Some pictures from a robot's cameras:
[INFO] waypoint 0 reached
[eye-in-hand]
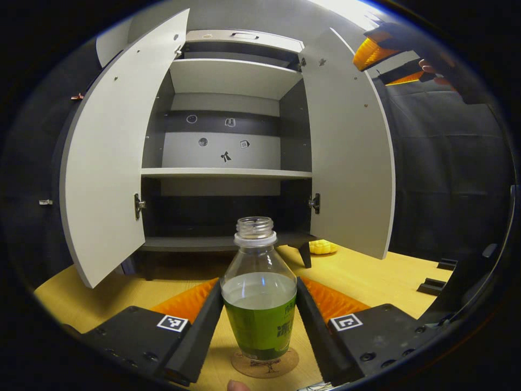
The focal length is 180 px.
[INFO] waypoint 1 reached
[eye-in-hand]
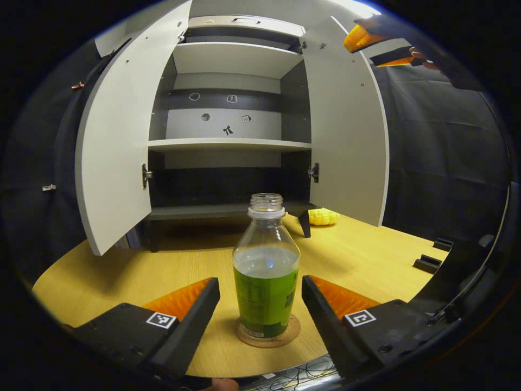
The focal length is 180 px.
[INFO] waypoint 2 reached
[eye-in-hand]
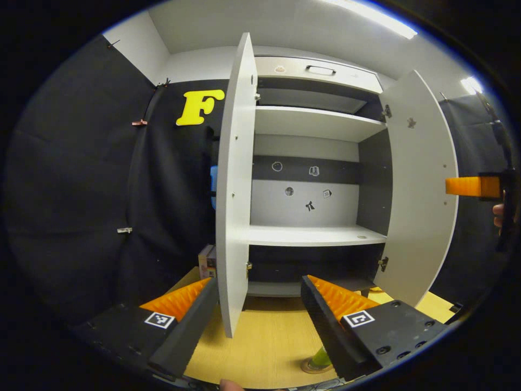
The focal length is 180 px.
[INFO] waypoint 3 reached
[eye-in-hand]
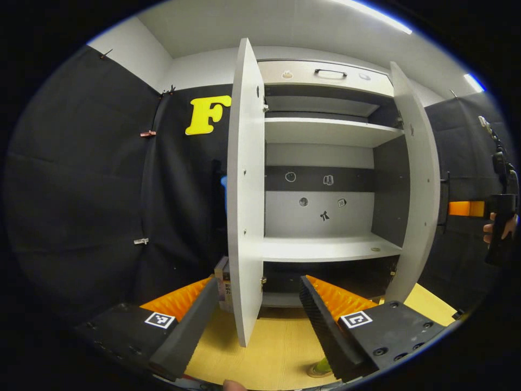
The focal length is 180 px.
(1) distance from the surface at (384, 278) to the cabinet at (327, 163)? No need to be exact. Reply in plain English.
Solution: A string stretched from the surface at (384, 278) to the cabinet at (327, 163) would measure 0.61 m.
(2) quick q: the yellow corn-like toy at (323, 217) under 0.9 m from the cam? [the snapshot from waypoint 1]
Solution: yes
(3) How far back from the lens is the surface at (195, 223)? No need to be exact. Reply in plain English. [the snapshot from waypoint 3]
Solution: The range from the camera to the surface at (195, 223) is 0.96 m.
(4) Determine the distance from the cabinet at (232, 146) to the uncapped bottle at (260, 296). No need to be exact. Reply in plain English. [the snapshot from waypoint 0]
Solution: Between the cabinet at (232, 146) and the uncapped bottle at (260, 296), the distance is 0.68 m.
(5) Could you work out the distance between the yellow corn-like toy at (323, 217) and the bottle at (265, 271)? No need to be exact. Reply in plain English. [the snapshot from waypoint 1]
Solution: distance from the yellow corn-like toy at (323, 217) to the bottle at (265, 271) is roughly 0.53 m
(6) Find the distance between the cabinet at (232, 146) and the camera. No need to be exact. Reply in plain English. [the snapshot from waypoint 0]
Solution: The cabinet at (232, 146) lies at roughly 0.70 m from the camera.
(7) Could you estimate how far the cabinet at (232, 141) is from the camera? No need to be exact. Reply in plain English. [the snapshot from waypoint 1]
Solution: From where the picture was taken, the cabinet at (232, 141) is about 0.42 m away.
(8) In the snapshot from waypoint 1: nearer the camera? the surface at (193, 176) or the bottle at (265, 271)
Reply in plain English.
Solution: In the comparison between the surface at (193, 176) and the bottle at (265, 271), the closer to the camera is the bottle at (265, 271).
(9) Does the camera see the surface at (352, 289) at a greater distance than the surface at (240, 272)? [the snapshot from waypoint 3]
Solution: yes
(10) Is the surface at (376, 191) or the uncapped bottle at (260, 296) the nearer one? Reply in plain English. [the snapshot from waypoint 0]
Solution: Between the surface at (376, 191) and the uncapped bottle at (260, 296), the one more in the foreground is the uncapped bottle at (260, 296).
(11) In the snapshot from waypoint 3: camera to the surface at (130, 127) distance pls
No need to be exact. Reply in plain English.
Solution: The image puts the surface at (130, 127) at a depth of 0.72 m.
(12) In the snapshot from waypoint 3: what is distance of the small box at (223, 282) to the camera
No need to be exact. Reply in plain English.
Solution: The camera sees the small box at (223, 282) at a depth of 0.59 m.
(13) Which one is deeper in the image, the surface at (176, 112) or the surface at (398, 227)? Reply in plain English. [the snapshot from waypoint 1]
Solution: Comparing the surface at (398, 227) with the surface at (176, 112), the object at greater depth is the surface at (398, 227).
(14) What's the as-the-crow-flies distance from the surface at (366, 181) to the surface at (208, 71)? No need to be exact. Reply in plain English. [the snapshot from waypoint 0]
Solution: Measured point to point, the surface at (366, 181) and the surface at (208, 71) are 0.67 m apart.
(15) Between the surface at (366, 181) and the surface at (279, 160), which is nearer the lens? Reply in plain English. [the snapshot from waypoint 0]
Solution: Comparing the surface at (279, 160) with the surface at (366, 181), the nearer to the camera is the surface at (366, 181).
